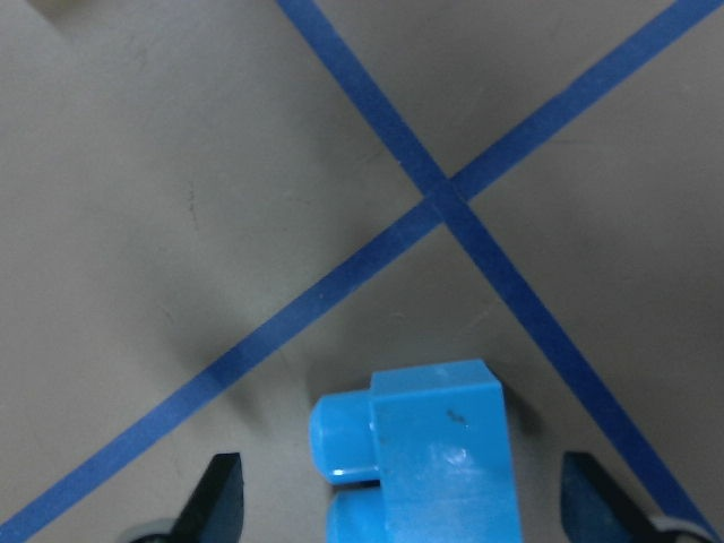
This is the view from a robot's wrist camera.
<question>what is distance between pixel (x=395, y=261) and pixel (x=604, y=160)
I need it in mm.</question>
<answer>75 millimeters</answer>
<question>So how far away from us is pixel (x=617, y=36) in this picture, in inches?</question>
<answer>6.5 inches</answer>
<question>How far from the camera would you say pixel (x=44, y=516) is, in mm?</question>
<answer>188 millimeters</answer>
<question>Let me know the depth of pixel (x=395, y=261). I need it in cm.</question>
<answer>17.5 centimeters</answer>
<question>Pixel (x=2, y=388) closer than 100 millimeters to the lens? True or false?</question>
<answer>false</answer>
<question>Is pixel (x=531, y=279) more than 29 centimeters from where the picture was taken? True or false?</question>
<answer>false</answer>
